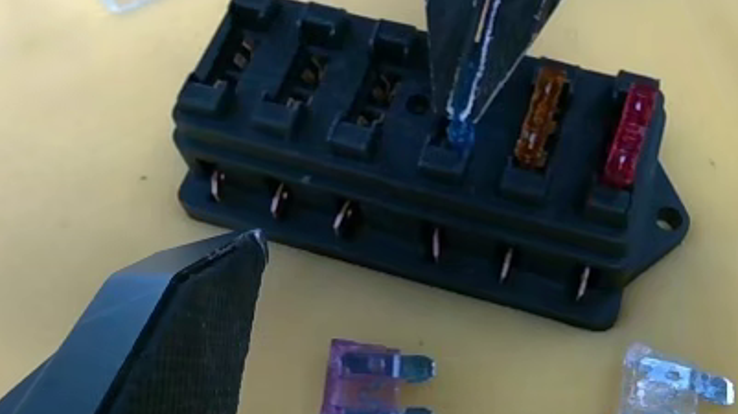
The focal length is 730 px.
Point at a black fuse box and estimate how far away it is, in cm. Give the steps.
Location: (313, 144)
Endpoints: (186, 82), (687, 223)
Size in pixels = sqrt((687 - 186)**2 + (223 - 82)**2) = 520 px
Actual size ~ 10.6 cm
Depth = focal length * actual size / size in pixels = 730 * 10.6 / 520 = 14.9 cm
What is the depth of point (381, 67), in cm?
15.1
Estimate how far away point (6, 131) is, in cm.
17.3
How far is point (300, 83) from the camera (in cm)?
15.2
